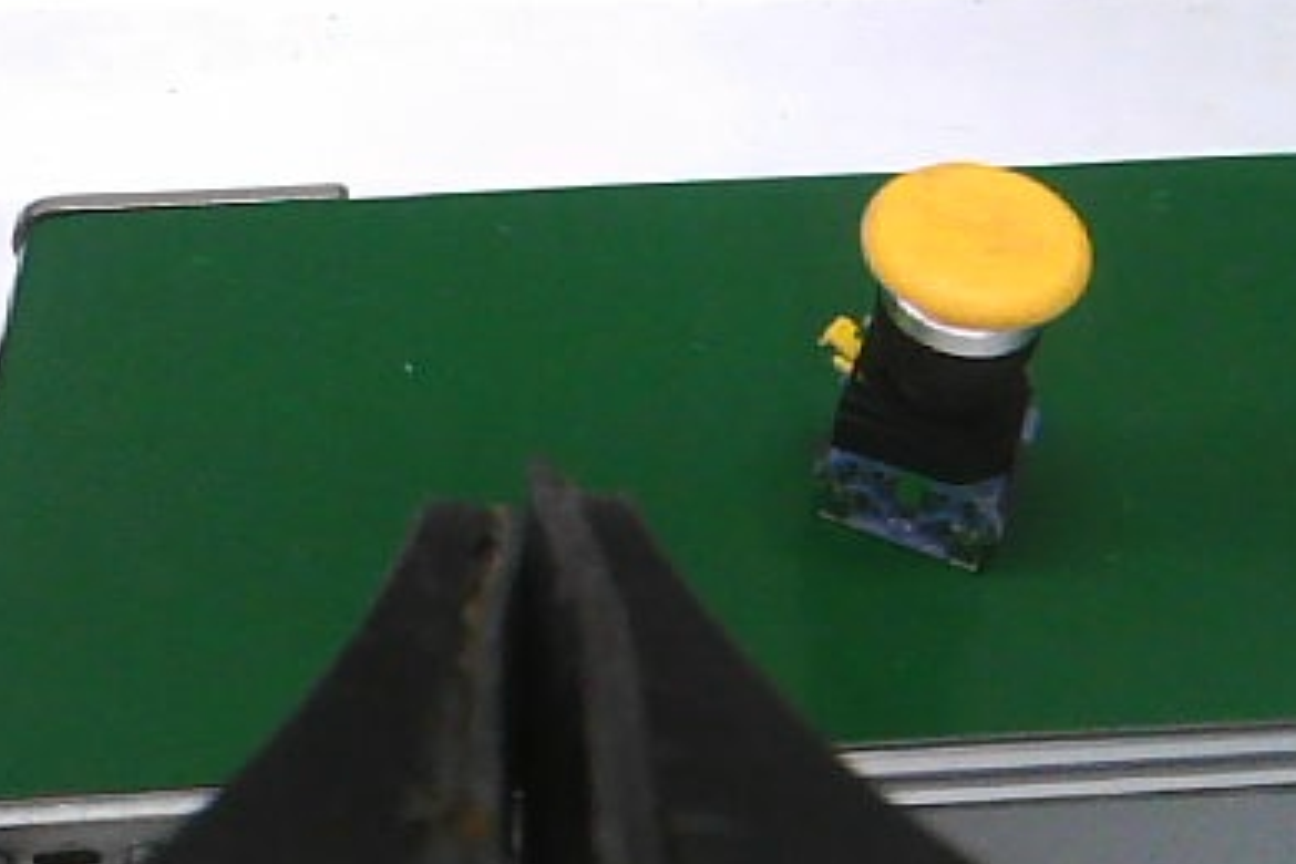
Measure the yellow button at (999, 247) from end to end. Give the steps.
Physical span ≈ 3.8 cm
Edges: (865, 247), (1088, 247)
Apparent span = 1088 - 865 = 223 px
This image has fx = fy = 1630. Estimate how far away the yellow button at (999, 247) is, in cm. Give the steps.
Depth = focal length × physical span / apparent span = 1630 × 3.8 / 223 = 27.8 cm
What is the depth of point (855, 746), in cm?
29.1
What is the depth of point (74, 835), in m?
0.286
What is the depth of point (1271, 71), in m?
0.534
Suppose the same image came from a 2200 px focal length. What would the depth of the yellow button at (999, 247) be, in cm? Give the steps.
Depth = focal length × physical span / apparent span = 2200 × 3.8 / 223 = 37.5 cm
